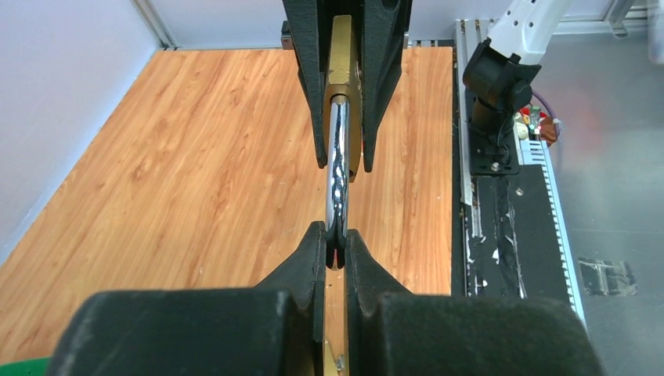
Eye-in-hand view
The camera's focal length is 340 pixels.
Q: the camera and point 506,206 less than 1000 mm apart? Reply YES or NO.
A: YES
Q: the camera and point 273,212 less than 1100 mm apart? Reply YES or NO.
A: YES
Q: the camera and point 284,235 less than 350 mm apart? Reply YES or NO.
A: NO
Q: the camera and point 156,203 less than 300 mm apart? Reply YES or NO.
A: NO
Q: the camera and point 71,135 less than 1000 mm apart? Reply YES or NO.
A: YES
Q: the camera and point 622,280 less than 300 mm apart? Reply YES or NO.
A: NO
